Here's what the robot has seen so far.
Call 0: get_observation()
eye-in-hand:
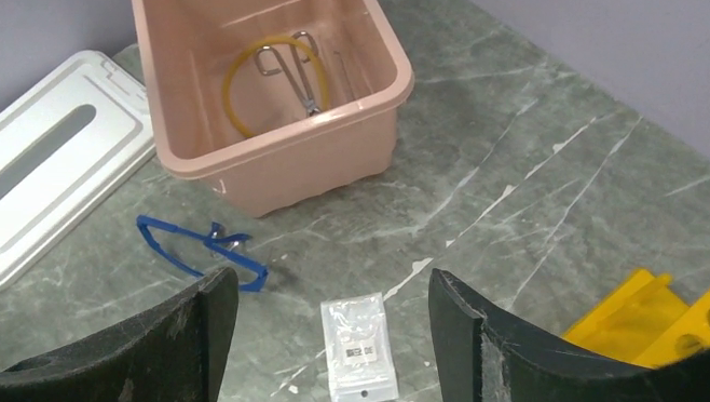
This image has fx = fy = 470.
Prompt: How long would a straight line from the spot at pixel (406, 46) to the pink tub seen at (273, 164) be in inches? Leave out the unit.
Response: 10.9

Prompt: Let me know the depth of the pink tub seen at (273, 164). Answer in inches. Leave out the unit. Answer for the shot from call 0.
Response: 15.7

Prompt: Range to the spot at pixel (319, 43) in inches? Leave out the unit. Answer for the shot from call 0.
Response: 23.5

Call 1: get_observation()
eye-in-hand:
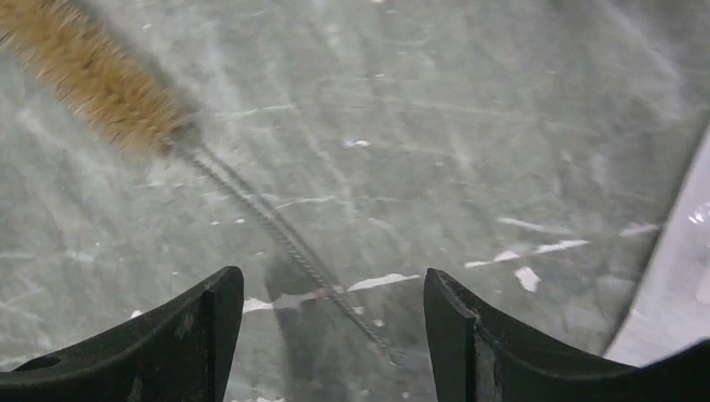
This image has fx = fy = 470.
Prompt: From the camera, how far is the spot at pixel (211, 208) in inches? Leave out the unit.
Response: 6.5

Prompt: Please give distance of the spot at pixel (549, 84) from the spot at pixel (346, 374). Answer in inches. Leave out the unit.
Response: 4.8

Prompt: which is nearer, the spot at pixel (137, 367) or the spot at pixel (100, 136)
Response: spot at pixel (137, 367)

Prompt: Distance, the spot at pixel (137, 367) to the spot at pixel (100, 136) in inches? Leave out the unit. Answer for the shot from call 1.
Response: 4.6

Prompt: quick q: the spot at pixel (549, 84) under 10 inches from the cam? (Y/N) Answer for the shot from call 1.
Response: Y

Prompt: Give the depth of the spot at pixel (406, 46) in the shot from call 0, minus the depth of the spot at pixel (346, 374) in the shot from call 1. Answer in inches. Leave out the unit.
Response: 16.3

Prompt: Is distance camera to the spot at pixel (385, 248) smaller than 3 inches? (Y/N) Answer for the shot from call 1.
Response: N

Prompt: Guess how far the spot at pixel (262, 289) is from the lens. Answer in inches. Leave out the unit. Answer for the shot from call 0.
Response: 18.1

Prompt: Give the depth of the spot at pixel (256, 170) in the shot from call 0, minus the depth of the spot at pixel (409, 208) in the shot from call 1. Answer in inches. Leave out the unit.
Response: 9.2

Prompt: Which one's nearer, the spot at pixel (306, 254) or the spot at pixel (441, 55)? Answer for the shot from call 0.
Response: spot at pixel (306, 254)

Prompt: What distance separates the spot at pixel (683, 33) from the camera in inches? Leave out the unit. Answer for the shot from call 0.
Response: 16.3

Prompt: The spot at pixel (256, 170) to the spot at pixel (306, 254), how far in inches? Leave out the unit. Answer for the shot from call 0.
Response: 4.6

